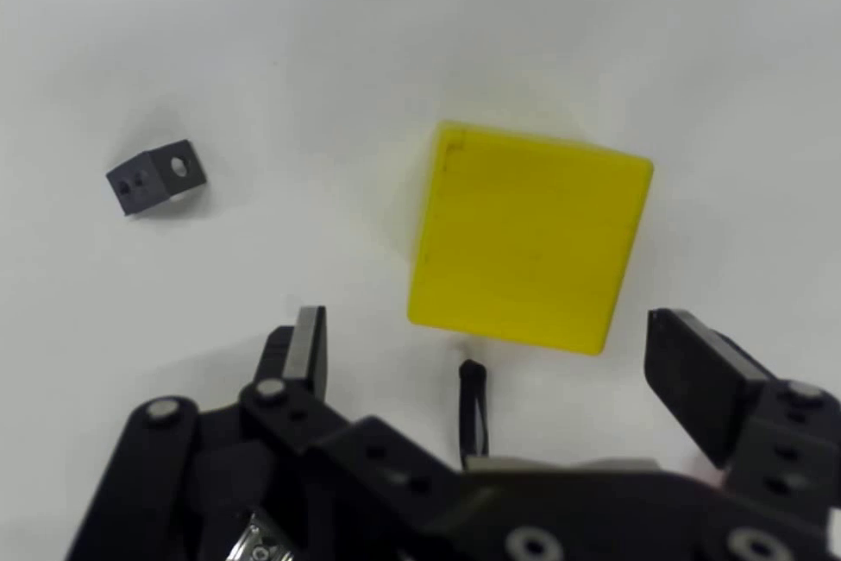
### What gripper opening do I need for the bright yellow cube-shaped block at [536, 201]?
0.049 metres

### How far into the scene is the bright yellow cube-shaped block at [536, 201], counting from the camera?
0.138 metres

